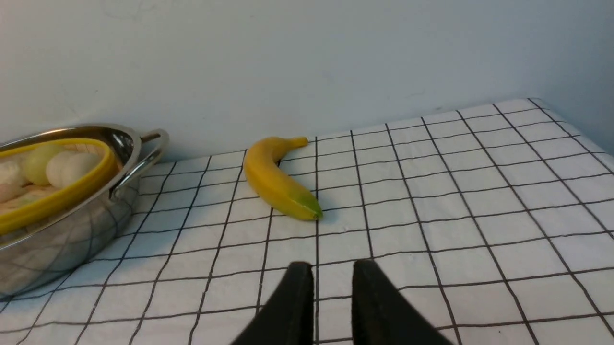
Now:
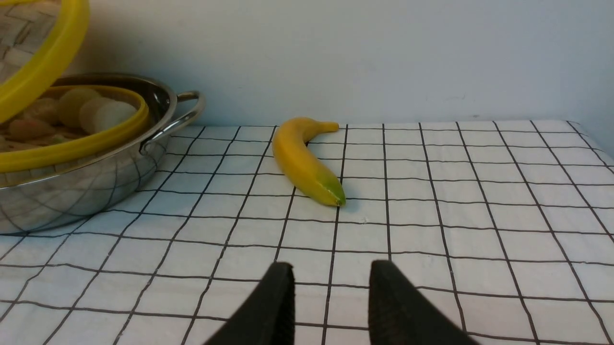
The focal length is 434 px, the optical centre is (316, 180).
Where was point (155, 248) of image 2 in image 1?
[140, 291]
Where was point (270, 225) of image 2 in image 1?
[252, 250]
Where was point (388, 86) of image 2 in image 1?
[350, 92]
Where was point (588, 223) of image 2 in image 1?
[561, 195]
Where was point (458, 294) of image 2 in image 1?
[444, 288]
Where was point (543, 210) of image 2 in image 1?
[515, 190]
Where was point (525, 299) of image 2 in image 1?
[509, 282]
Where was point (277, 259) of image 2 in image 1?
[263, 283]
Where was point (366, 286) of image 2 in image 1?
[351, 295]
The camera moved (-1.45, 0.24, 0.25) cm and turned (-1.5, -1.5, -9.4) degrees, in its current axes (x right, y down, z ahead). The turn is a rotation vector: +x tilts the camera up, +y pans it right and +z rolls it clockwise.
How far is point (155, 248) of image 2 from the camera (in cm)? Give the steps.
In image 1: (140, 291)
Lens distortion: small
Corrected for the turn = (140, 291) rotated by (1.5, 1.5, 9.4) degrees = (139, 249)
Disparity in x = 139 - 155 = -16 px
Pixels from centre = 139 - 316 = -177 px
Depth = (focal length × move right - pixels from centre × move ahead) / disparity = (434 × (-1.45) - (-177) × 0.25) / (-16) = (-629.3 - (-44.25)) / (-16) = -585.05 / (-16) = 36.6 cm
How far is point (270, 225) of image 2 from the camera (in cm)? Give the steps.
In image 1: (252, 250)
Lens distortion: small
Corrected for the turn = (252, 250) rotated by (1.5, 1.5, 9.4) degrees = (254, 228)
Disparity in x = 254 - 270 = -16 px
Pixels from centre = 254 - 316 = -62 px
Depth = (focal length × move right - pixels from centre × move ahead) / disparity = (434 × (-1.45) - (-62) × 0.25) / (-16) = (-629.3 - (-15.5)) / (-16) = -613.8 / (-16) = 38.4 cm
